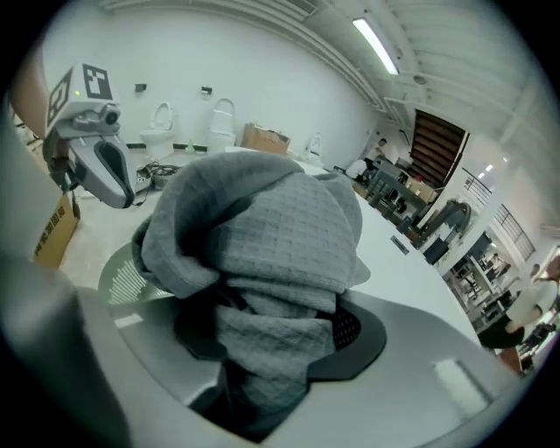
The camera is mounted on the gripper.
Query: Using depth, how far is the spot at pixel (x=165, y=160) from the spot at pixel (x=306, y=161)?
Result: Approximately 2.37 m
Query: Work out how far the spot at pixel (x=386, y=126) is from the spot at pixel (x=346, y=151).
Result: Approximately 2.05 m
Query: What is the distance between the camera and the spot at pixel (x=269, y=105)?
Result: Approximately 1.99 m
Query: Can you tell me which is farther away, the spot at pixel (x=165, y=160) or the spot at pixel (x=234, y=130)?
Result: The spot at pixel (x=234, y=130)
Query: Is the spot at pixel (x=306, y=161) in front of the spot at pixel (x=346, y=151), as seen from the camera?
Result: Yes
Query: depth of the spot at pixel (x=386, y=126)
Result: Approximately 3.23 m
